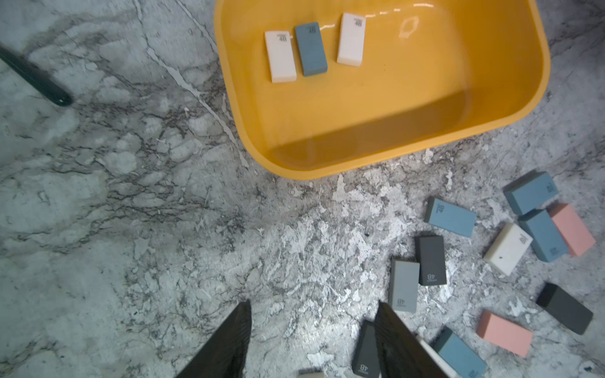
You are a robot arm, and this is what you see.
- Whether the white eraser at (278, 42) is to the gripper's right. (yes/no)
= no
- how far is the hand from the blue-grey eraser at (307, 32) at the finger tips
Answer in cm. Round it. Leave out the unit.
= 23
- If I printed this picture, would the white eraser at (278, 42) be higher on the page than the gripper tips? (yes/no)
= yes
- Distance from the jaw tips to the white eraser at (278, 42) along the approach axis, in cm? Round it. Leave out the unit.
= 18
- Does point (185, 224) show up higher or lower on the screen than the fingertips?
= higher
